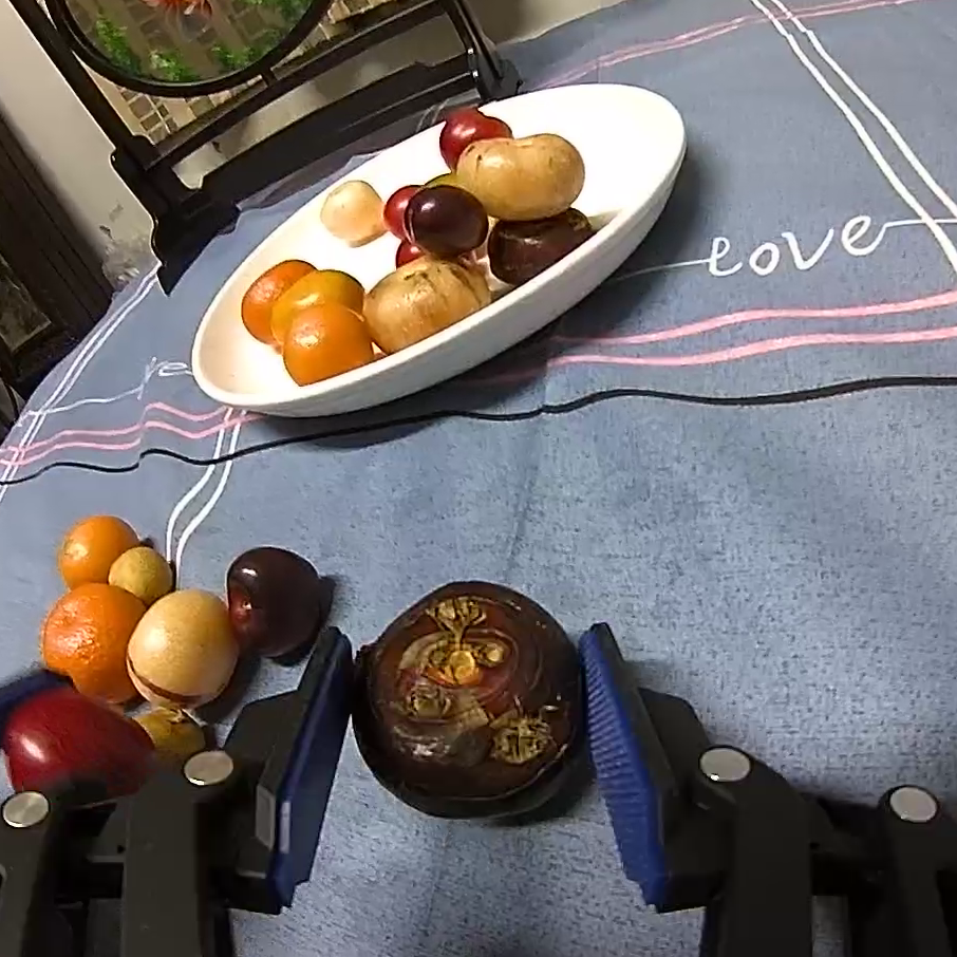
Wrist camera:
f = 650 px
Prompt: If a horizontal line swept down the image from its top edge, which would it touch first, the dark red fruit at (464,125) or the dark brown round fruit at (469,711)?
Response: the dark red fruit

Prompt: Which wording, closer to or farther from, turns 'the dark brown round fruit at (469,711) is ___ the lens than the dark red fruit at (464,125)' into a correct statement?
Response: closer to

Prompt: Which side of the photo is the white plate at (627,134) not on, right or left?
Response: left

